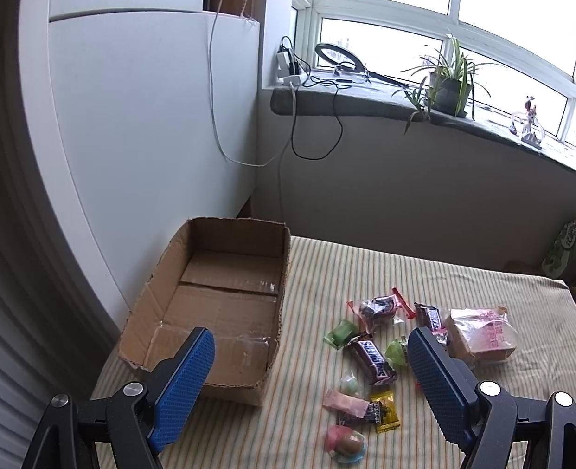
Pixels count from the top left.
(1) Depth to the point at 168,333, please. In m, please.
Solution: Roughly 0.321m.
(2) Depth to the point at 535,181, please. In m, please.
Solution: Roughly 0.618m.
(3) Depth to the point at 484,135, please. In m, please.
Solution: Roughly 0.610m.
(4) Depth to the point at 449,145, please. In m, please.
Solution: Roughly 0.654m.
